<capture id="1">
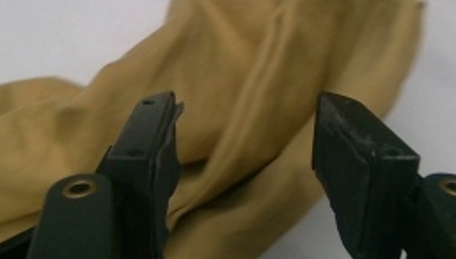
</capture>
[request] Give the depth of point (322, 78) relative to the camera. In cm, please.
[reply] 17.7cm
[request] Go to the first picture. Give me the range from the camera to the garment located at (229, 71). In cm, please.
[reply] 17.8cm
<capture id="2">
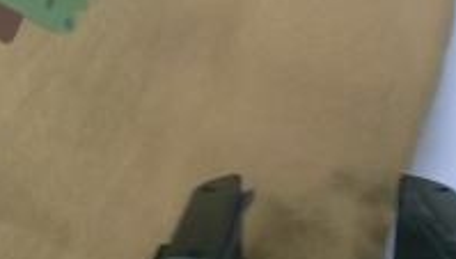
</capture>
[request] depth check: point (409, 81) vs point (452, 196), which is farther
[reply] Point (409, 81)
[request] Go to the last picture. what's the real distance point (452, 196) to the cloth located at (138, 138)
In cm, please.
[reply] 7.6cm
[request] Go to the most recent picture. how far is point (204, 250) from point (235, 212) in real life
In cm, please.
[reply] 1.5cm
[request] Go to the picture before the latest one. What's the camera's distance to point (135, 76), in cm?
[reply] 18.1cm
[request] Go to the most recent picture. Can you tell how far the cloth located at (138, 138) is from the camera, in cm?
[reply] 12.7cm
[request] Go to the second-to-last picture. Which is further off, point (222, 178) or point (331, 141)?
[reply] Point (222, 178)
